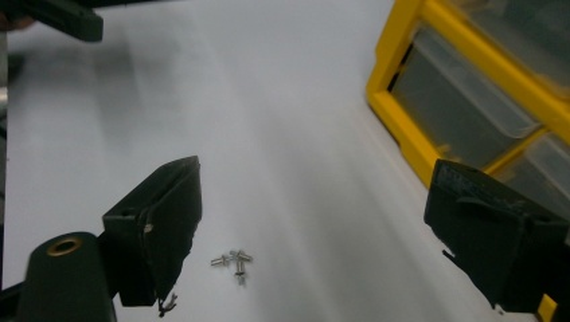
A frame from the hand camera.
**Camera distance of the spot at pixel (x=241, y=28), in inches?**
I'd estimate 14.7 inches.

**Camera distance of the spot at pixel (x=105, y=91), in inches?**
About 11.7 inches from the camera.

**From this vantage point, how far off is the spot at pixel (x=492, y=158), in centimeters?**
I'd estimate 21.1 centimeters.

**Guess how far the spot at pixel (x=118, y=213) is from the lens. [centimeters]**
About 6.3 centimeters from the camera.

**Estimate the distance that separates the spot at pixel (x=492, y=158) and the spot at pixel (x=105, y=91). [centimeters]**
approx 35.3 centimeters

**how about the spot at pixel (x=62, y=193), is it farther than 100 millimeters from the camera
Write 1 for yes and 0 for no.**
1

